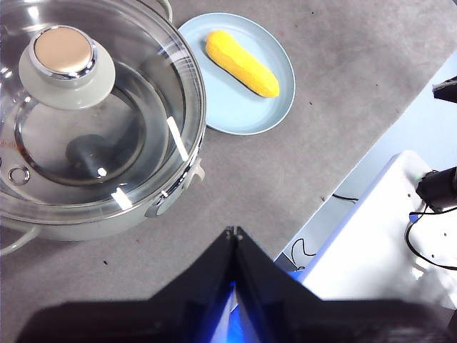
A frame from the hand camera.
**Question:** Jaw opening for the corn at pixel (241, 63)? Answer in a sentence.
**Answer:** Edge to edge, the corn at pixel (241, 63) spans 0.042 meters.

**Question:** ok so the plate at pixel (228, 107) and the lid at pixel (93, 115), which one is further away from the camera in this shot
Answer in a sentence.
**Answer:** Depth comparison of the plate at pixel (228, 107) and the lid at pixel (93, 115): the farther is the plate.

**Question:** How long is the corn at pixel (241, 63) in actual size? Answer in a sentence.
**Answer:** From one end to the other, the corn at pixel (241, 63) is roughly 0.134 meters.

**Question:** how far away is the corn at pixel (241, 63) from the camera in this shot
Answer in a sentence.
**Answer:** The range from the camera to the corn at pixel (241, 63) is 0.471 meters.

